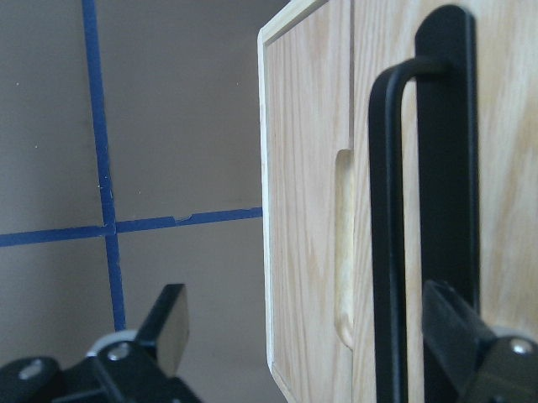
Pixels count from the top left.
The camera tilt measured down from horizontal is 70°.
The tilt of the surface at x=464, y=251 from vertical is 7°.
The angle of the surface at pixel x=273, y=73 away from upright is 2°.
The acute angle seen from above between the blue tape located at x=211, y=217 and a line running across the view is 3°.
